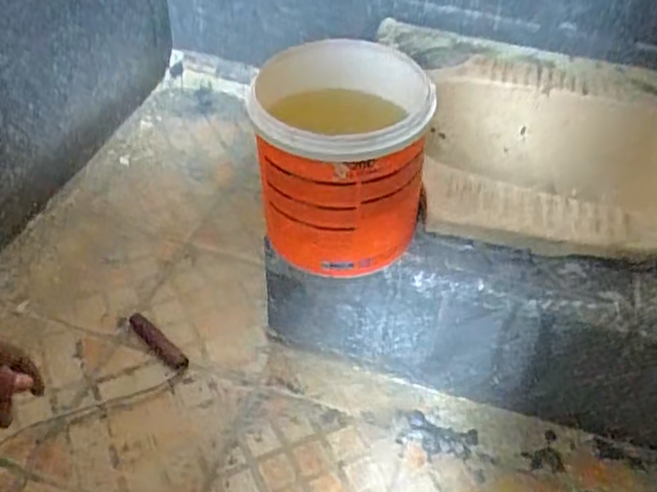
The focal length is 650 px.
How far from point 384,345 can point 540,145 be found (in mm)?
390

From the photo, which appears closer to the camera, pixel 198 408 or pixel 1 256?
pixel 198 408

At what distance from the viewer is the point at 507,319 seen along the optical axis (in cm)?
72.7

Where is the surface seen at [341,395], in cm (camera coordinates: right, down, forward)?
(1.7, 19.4, 83.7)

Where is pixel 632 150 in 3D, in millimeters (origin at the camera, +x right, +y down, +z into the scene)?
(430, -135, 913)

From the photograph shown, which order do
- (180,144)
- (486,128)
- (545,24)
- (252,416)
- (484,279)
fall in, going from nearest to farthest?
(484,279) < (252,416) < (486,128) < (545,24) < (180,144)

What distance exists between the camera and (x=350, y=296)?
772 millimetres

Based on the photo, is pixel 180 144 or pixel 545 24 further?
pixel 180 144

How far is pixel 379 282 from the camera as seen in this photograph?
2.441ft

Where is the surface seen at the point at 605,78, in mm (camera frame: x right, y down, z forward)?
(449, -272, 1047)

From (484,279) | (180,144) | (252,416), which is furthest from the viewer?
(180,144)

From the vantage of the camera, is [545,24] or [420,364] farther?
[545,24]

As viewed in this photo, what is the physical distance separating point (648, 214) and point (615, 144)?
8.17 inches

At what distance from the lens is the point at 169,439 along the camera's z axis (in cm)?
77.9

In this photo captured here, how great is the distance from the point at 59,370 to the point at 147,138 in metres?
0.507

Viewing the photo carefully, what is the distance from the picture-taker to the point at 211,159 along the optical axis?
1.190m

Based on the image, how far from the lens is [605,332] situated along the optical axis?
2.285 feet

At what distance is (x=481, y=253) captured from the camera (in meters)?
0.735

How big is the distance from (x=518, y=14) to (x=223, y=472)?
90.5cm

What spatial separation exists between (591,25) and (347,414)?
0.764 m

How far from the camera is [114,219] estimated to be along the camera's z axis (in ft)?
3.398

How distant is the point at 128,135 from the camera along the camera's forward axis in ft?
3.904

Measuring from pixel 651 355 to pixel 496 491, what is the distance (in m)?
0.233
